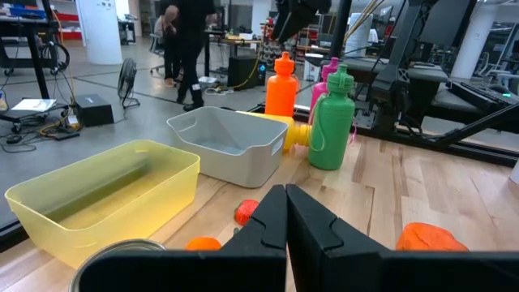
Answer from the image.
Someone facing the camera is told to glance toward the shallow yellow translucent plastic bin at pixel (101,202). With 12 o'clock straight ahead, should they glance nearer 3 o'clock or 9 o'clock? 3 o'clock
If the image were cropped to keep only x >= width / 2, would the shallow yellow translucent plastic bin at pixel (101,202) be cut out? Yes
